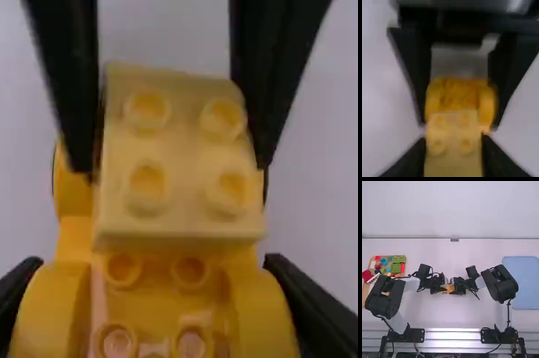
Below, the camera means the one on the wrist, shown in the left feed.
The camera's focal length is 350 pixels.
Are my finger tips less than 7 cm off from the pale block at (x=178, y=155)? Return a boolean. true
